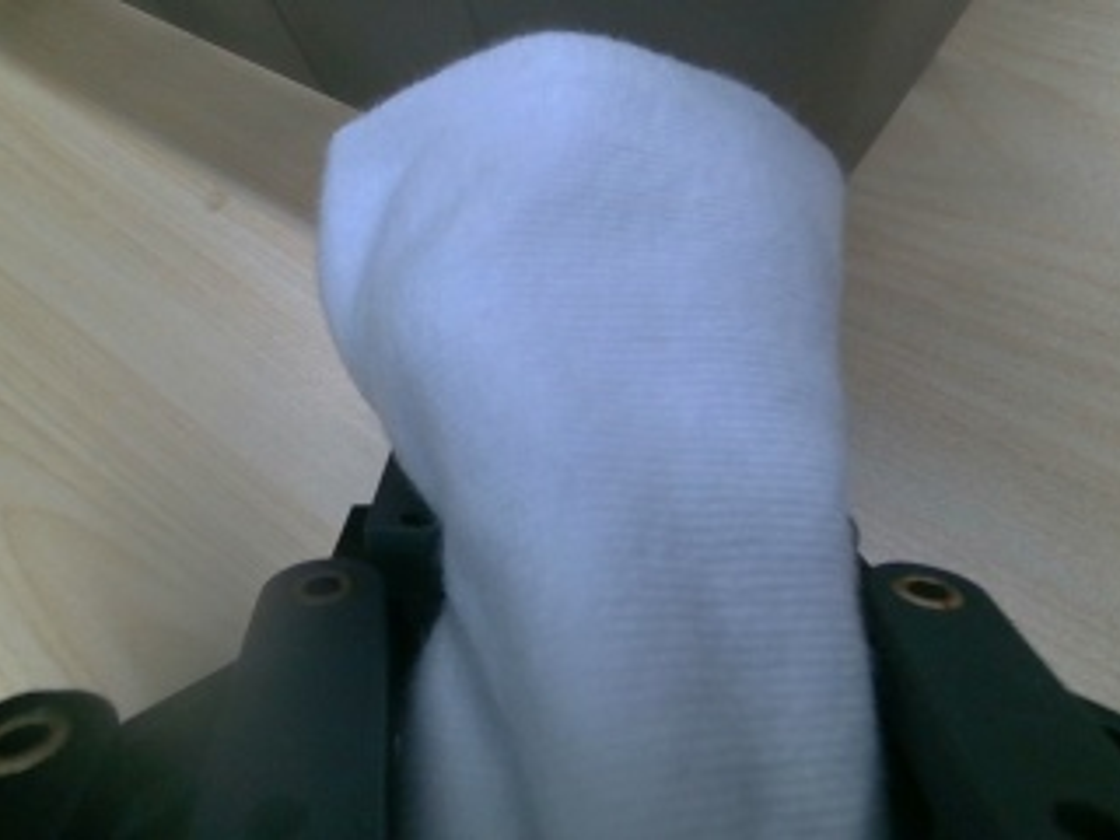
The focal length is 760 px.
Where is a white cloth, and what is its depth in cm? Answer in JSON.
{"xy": [579, 225], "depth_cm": 7.0}
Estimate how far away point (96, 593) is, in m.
0.15
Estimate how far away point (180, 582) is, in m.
0.14
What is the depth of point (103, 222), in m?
0.18
